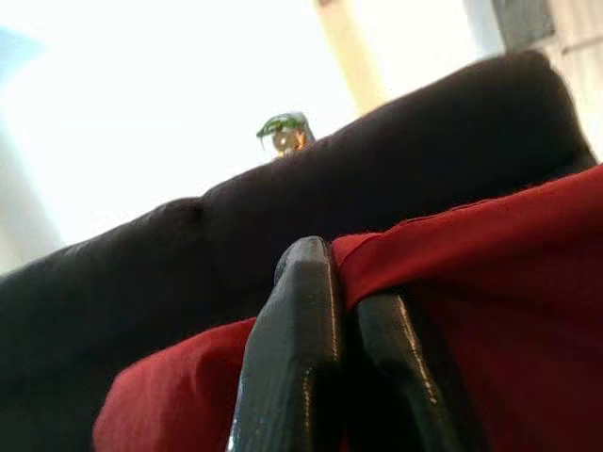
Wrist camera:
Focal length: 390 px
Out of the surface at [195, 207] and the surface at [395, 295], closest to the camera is the surface at [395, 295].
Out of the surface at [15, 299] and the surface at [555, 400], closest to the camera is the surface at [555, 400].
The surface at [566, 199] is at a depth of 6.9 cm.
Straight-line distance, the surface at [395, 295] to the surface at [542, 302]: 3.5 cm.
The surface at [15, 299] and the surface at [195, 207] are 42.7 cm apart.
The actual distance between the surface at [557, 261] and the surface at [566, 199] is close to 1.2 cm.
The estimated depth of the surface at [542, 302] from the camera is 7.5 cm.
